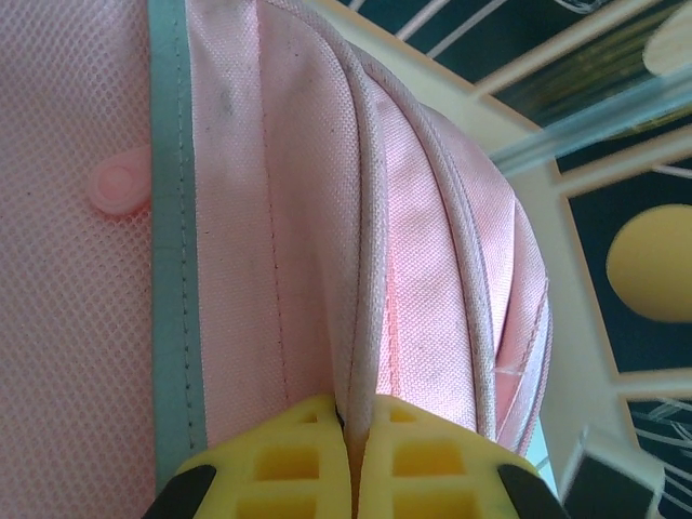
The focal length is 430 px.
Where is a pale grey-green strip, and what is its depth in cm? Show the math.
Location: (173, 216)
Endpoints: (152, 247), (196, 246)
Size in the image = √((196 - 152)² + (247 - 246)²) = 44 px
Actual size ≈ 1.0 cm
Depth = focal length · actual size / size in the image = 430 · 1.0 / 44 = 9.8 cm
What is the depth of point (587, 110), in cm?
69.6
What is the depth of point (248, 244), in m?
0.105
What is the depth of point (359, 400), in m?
0.078
